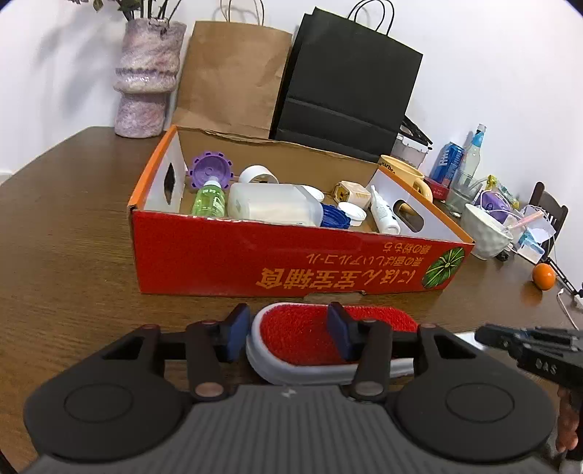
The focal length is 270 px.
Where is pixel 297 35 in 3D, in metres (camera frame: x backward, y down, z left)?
(-0.418, -0.403, -0.014)

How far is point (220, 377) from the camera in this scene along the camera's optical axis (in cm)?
6.5

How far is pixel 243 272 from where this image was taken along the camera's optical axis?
183 mm

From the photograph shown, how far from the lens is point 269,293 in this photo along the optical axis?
20.4 cm

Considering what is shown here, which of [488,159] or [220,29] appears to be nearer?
[220,29]

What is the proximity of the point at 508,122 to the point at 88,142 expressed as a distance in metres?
1.18

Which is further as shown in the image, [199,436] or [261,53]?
[261,53]

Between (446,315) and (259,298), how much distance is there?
0.20 m

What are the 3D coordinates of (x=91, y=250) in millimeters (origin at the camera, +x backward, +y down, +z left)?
(-191, 6, 173)

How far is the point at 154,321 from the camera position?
0.16m

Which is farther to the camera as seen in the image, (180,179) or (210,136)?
(210,136)

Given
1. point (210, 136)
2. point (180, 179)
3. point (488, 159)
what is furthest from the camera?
point (488, 159)

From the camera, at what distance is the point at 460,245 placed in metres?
0.24

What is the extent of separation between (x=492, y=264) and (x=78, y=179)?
27.47 inches

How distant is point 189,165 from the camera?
0.34 m

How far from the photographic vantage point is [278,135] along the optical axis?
19.60 inches

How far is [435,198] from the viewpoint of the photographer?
668 mm

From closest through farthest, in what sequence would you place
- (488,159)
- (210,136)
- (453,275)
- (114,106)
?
1. (453,275)
2. (210,136)
3. (114,106)
4. (488,159)

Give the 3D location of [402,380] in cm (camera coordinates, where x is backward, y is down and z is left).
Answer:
(-16.6, 9.9, -8.0)

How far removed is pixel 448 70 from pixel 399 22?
0.20m

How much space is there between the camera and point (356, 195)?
0.38m

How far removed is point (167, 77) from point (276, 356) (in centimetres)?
51.4

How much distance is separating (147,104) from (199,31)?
0.619 feet
